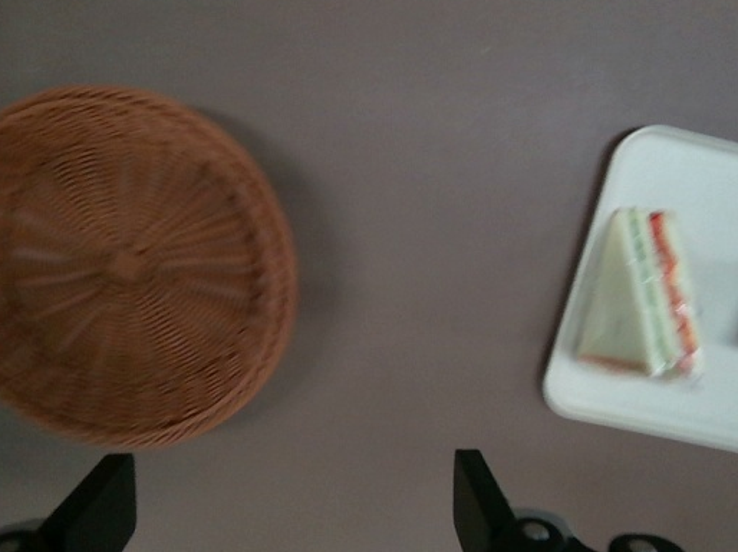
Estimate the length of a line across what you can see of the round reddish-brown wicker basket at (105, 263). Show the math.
Actual size ≈ 29.0 cm
Opposite edges: (0, 113), (226, 419)
Size in the image = √((226 - 0)² + (419 - 113)²) = 380 px
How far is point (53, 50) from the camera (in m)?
0.45
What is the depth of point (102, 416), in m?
0.47
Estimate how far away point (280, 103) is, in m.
0.46
